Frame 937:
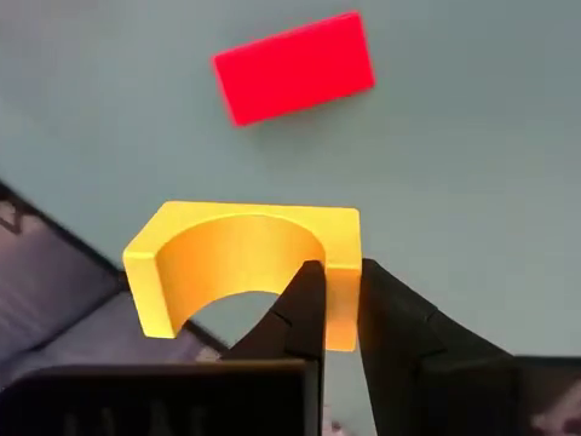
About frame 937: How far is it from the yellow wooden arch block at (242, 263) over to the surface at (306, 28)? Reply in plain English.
Around 9.1 cm, point to point.

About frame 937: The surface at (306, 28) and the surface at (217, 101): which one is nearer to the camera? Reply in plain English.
The surface at (306, 28) sits closer.

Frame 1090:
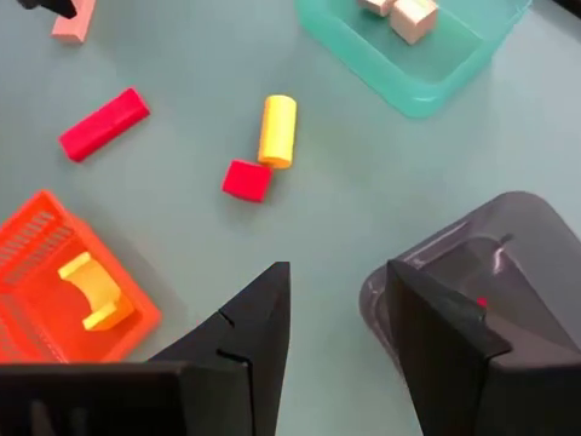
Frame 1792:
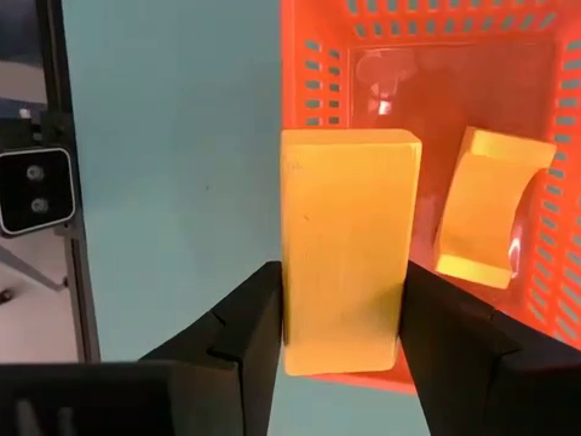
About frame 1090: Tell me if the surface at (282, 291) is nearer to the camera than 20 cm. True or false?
True.

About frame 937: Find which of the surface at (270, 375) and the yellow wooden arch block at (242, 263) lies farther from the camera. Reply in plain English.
The yellow wooden arch block at (242, 263) lies farther out.

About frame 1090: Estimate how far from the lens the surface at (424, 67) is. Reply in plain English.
37.0 cm.

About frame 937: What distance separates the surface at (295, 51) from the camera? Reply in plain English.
Looks like 15.0 cm.

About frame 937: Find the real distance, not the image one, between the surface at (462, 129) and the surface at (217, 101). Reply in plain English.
approx 11.3 cm

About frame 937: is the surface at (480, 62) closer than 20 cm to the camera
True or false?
True.

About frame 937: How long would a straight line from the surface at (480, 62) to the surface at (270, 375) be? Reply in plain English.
The distance is about 14.0 cm.

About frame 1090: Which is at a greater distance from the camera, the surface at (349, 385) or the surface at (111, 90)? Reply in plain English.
The surface at (111, 90) lies farther out.

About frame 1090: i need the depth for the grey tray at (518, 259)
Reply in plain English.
I'd estimate 30.6 cm.

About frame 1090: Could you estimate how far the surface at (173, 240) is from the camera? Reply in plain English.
The depth is 36.9 cm.

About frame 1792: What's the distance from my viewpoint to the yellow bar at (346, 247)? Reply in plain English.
Its depth is about 8.8 cm.

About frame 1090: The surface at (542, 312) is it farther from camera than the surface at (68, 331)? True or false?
False.

